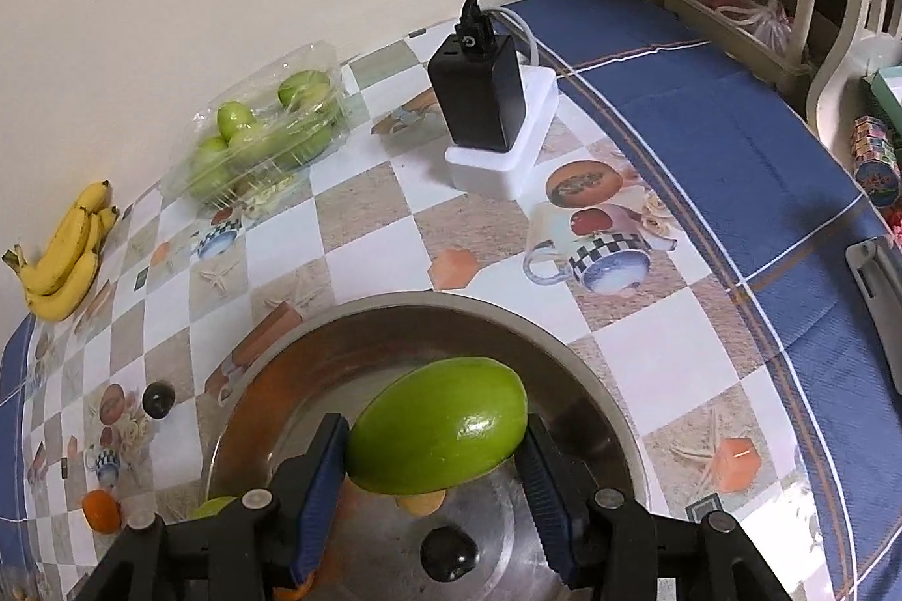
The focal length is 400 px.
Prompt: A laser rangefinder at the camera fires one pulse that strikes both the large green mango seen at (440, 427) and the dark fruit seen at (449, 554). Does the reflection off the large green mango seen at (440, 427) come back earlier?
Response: yes

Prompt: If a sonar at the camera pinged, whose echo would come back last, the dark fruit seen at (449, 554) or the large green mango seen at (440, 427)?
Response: the dark fruit

